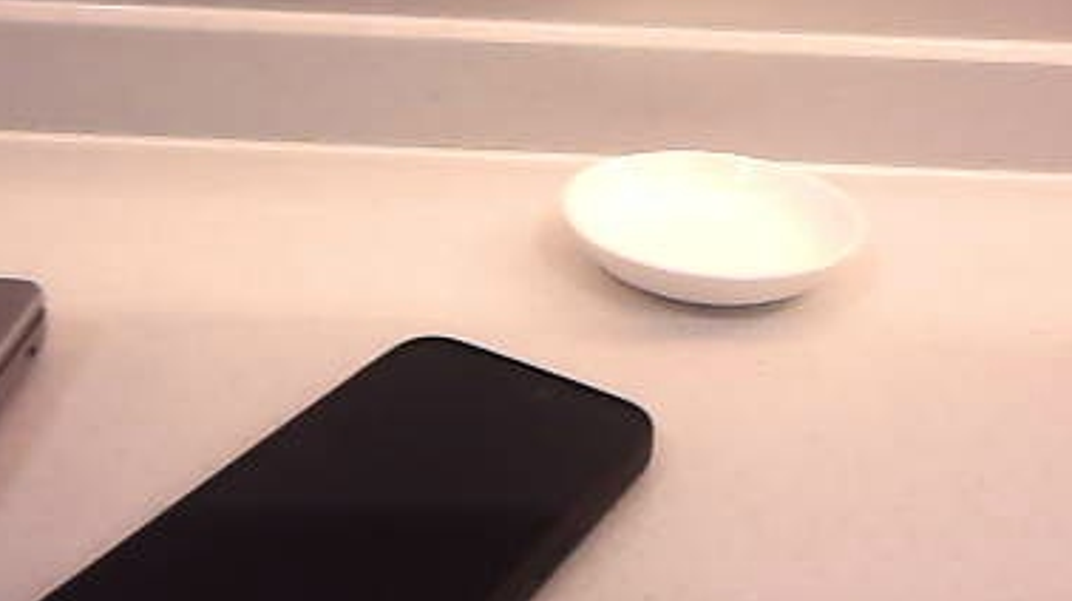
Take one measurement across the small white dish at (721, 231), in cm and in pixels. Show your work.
Physical size ≈ 9.9 cm
Edge pixels: (564, 215), (860, 242)
Size in the image = √((860 - 564)² + (242 - 215)²) = 297 px
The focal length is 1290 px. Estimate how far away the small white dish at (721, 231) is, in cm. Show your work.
Distance from the camera = focal length · physical size / size in the image = 1290 · 9.9 / 297 = 43.0 cm
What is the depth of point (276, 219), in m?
0.467
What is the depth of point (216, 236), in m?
0.452
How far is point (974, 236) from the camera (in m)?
0.485
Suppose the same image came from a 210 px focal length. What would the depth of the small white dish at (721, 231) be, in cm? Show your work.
Distance from the camera = focal length · physical size / size in the image = 210 · 9.9 / 297 = 7.0 cm
